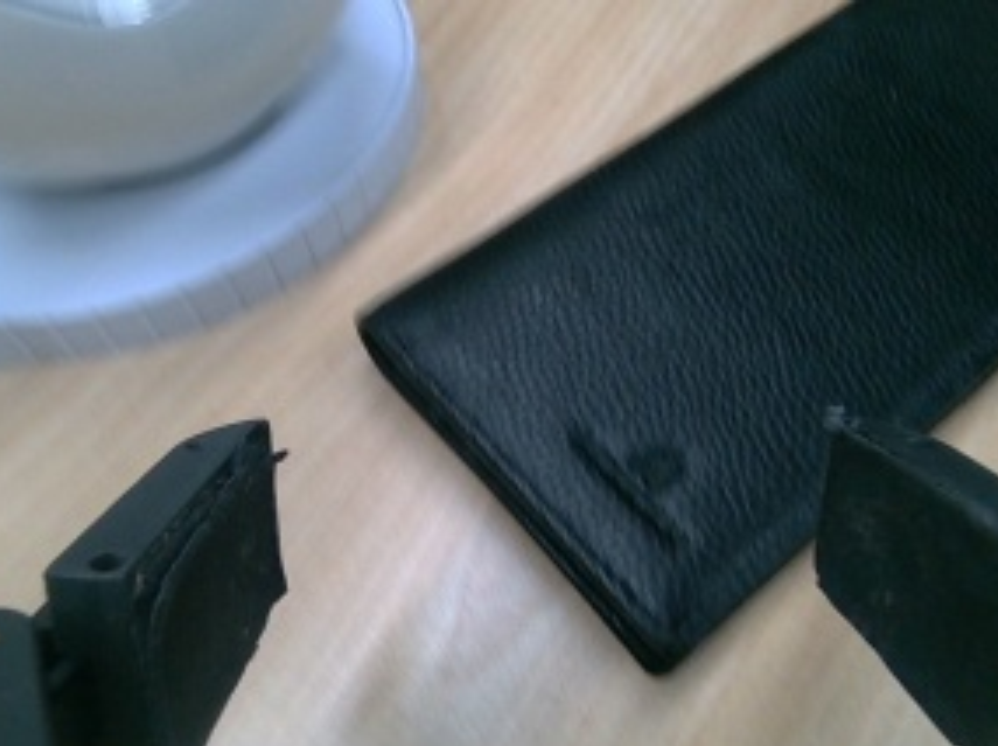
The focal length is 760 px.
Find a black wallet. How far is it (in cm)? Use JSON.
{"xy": [810, 257], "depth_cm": 16.3}
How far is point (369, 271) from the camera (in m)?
0.187
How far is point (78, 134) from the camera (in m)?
0.146
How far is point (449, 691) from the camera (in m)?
0.138
